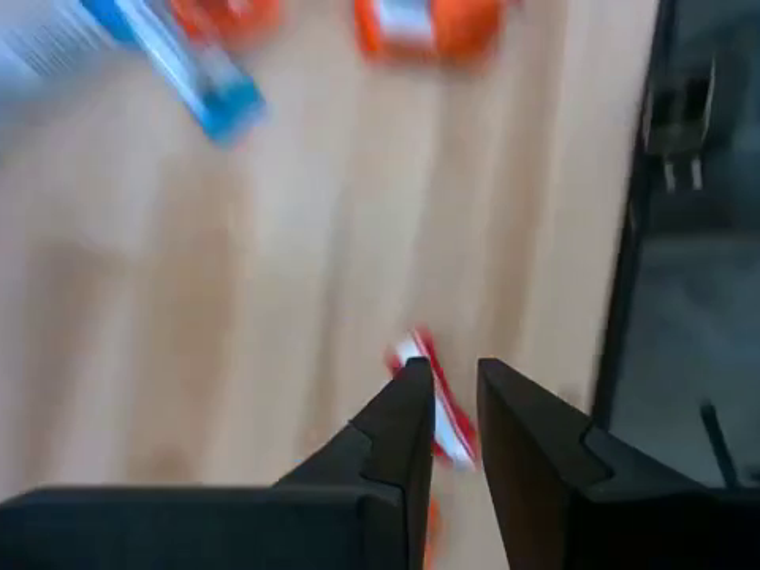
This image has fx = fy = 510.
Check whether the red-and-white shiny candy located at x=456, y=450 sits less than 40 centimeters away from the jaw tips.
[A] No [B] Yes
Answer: [B]
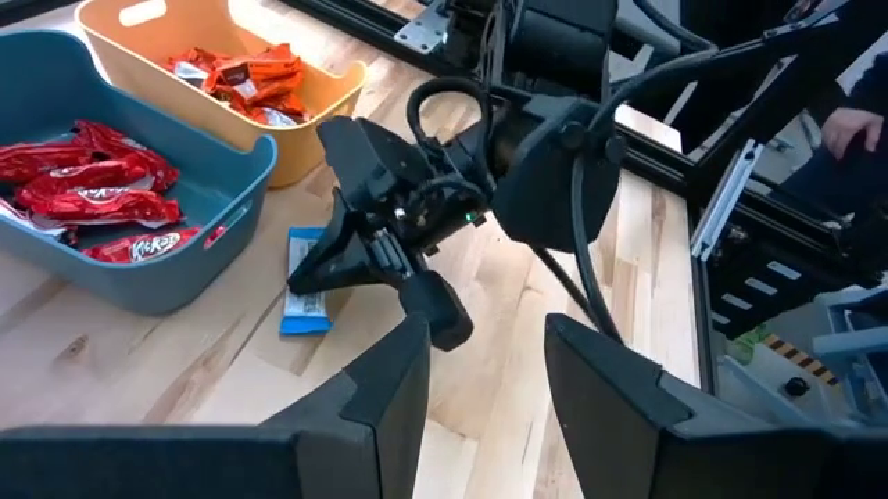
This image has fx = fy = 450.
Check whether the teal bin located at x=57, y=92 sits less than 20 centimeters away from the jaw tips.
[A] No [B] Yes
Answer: [A]
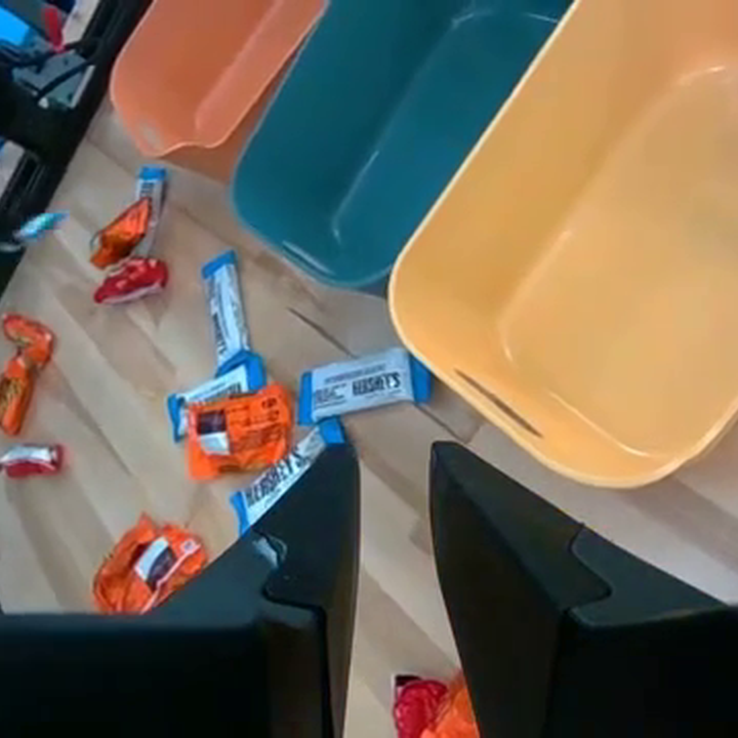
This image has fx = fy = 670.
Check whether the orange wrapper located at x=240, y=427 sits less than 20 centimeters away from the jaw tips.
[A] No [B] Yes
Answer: [A]
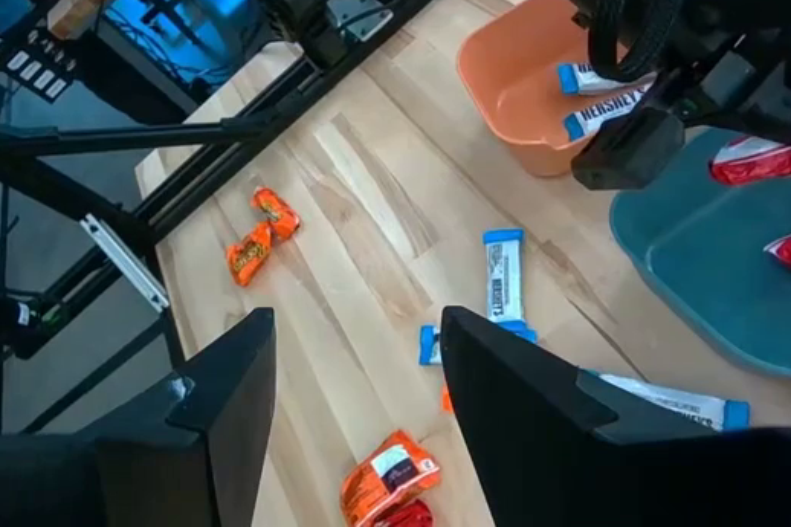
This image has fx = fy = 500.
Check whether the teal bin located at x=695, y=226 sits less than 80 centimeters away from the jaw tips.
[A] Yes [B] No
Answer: [A]
